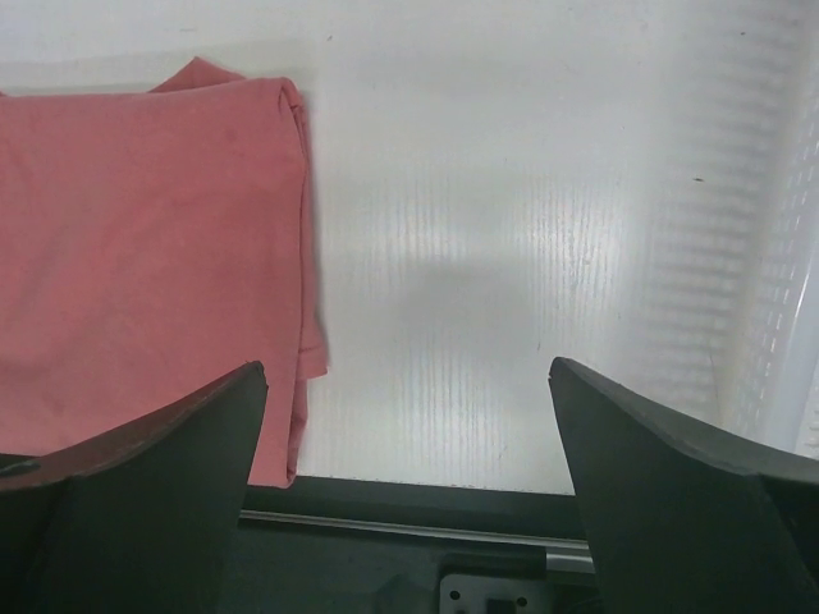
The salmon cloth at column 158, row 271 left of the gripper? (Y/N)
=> Y.
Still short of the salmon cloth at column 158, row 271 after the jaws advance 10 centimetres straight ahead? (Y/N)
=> Y.
